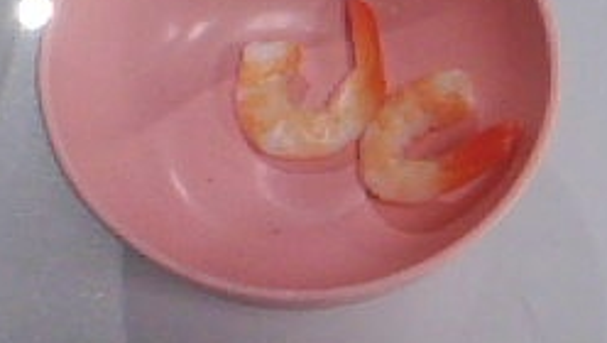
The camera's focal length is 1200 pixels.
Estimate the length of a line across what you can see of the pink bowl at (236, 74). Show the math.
Actual size: about 13.4 cm
Opposite edges: (40, 74), (556, 74)
Size in pixels = 556 - 40 = 516 px
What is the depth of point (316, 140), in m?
0.354
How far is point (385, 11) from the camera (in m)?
0.363
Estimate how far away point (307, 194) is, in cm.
35.1
